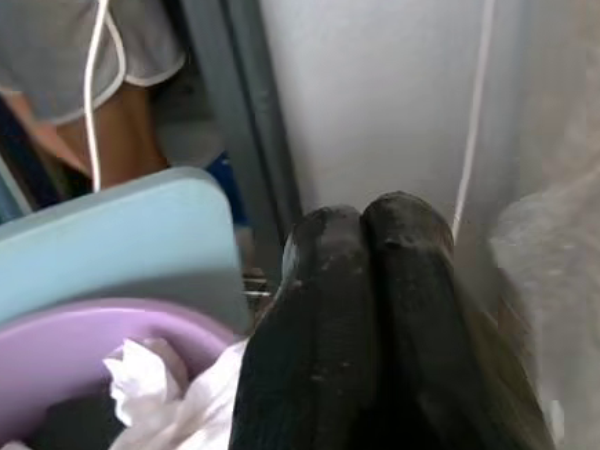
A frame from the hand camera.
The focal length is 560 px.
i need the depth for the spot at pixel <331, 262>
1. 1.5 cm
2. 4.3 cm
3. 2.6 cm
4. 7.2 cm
4
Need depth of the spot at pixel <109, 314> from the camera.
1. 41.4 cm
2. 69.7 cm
1
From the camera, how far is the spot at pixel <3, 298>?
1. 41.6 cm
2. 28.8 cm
1
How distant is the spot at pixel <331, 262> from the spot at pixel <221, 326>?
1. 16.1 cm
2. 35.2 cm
2
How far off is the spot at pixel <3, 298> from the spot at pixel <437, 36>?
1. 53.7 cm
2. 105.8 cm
1
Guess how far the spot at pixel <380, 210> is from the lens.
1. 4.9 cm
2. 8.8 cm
2
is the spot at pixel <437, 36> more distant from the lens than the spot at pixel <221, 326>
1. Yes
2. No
1
